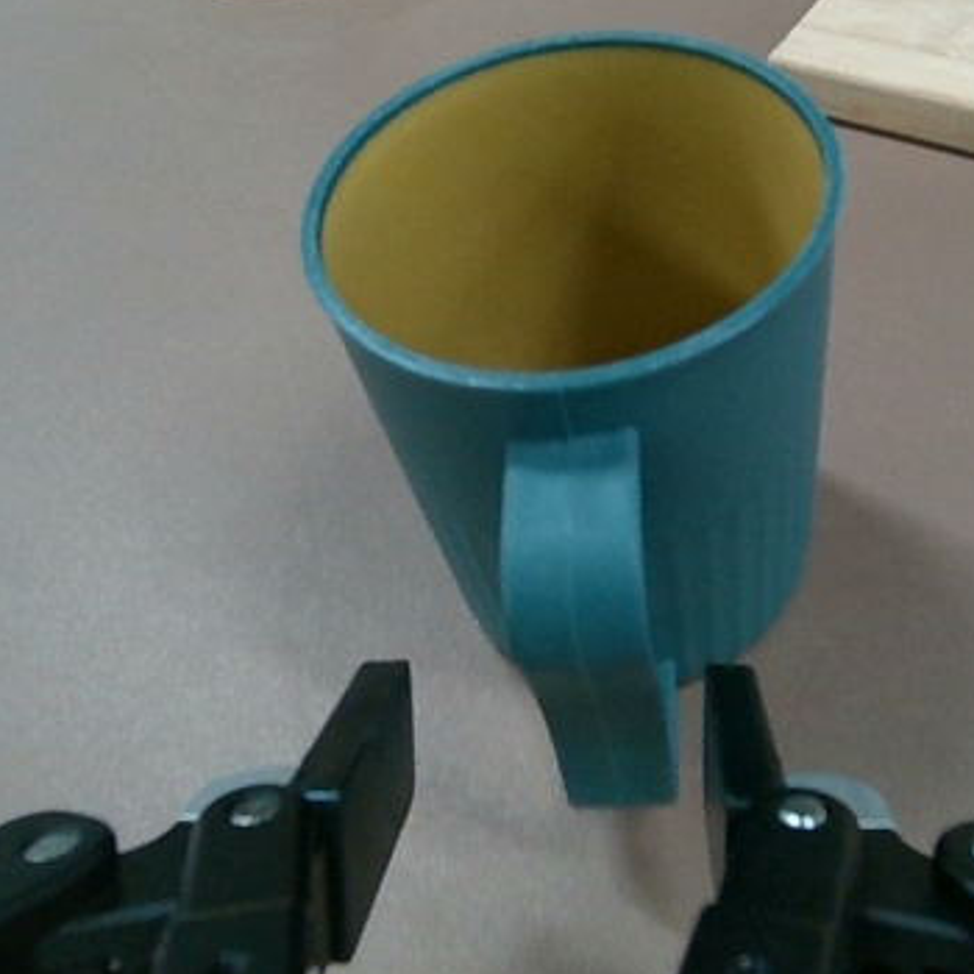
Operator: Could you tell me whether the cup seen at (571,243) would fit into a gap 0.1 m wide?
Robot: yes
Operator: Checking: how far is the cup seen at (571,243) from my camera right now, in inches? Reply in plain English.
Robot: In camera coordinates, the cup seen at (571,243) has a depth of 8.7 in.
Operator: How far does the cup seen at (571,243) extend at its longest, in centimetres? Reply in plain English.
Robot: In the real world, the longest dimension of the cup seen at (571,243) is about 11.8 cm.
